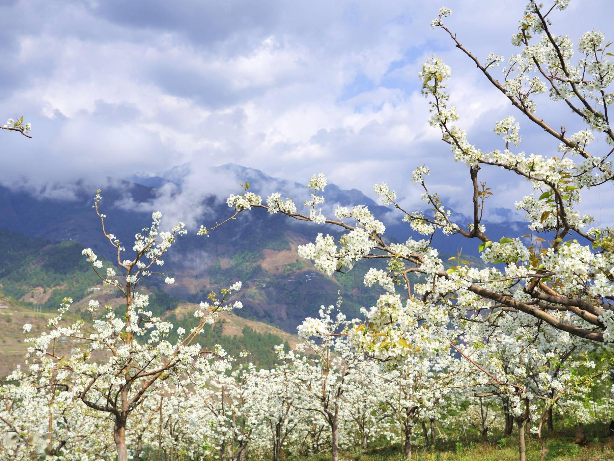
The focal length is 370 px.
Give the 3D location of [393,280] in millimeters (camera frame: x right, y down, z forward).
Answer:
(1312, 758, 5623)

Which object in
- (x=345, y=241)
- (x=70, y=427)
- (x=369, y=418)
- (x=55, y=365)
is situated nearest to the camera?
(x=345, y=241)

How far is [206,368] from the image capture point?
10137 mm

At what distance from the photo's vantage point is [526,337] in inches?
315

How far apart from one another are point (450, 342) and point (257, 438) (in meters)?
30.9

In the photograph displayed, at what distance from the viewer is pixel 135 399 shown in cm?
913

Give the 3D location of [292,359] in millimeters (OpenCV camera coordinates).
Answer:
(-850, 7359, 21092)

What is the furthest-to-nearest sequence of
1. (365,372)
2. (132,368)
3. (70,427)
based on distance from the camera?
(365,372) → (70,427) → (132,368)

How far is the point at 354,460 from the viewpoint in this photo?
2600cm

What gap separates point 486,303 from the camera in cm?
566

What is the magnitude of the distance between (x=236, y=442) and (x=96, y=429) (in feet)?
45.4

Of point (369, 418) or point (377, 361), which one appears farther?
point (369, 418)

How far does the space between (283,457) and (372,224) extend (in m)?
37.4

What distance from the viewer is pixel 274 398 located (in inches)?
1033

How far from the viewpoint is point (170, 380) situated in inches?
488

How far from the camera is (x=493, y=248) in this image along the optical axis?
5090mm

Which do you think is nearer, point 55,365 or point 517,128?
point 517,128

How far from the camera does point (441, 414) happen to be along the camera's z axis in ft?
100

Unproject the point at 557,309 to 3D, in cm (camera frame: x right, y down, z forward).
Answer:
(315, 100, 474)

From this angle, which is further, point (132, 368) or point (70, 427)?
point (70, 427)

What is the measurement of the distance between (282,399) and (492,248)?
22784 mm

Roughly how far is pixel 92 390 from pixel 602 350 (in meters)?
16.2

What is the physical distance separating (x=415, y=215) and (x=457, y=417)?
30.8 metres
